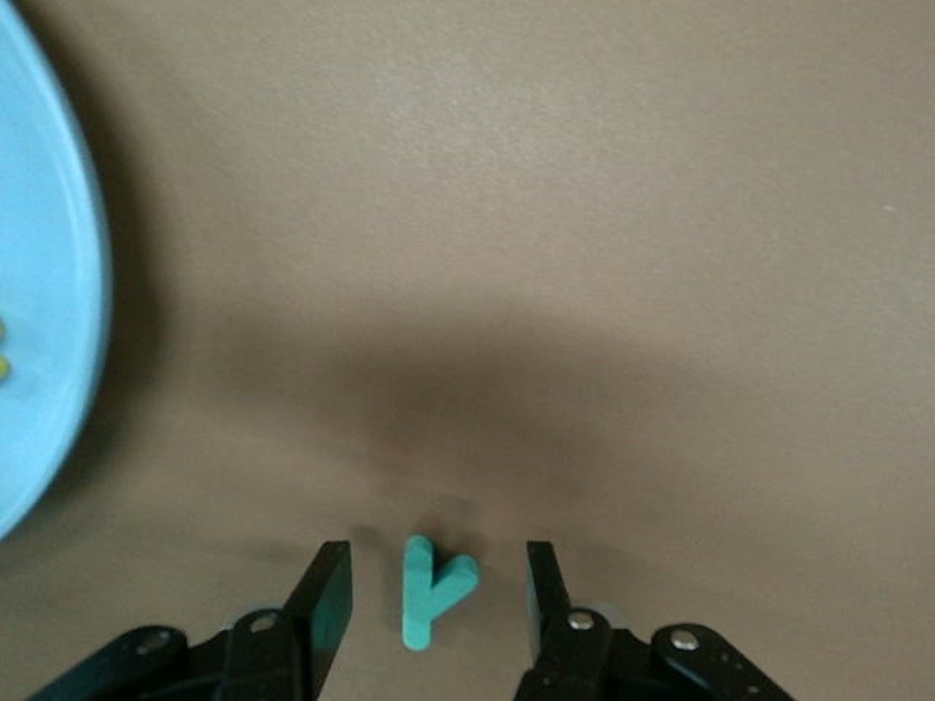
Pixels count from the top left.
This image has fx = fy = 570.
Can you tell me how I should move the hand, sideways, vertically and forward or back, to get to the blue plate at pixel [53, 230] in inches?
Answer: left by 4.0, up by 3.8, back by 0.3
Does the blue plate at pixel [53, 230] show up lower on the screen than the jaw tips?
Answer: no
